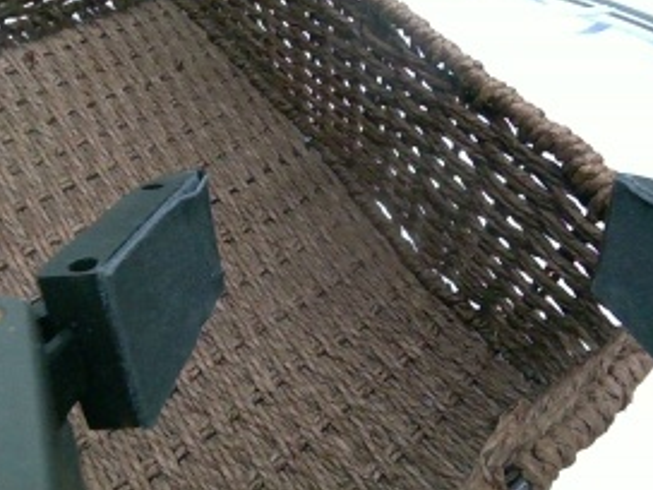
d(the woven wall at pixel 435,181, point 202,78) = 18.4 cm
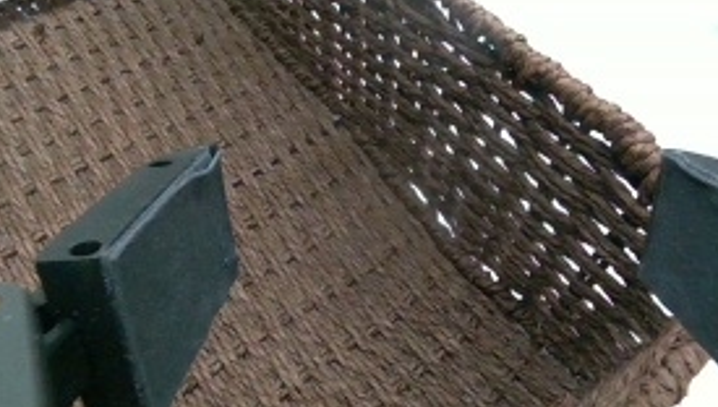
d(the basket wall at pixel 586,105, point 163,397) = 13.7 cm
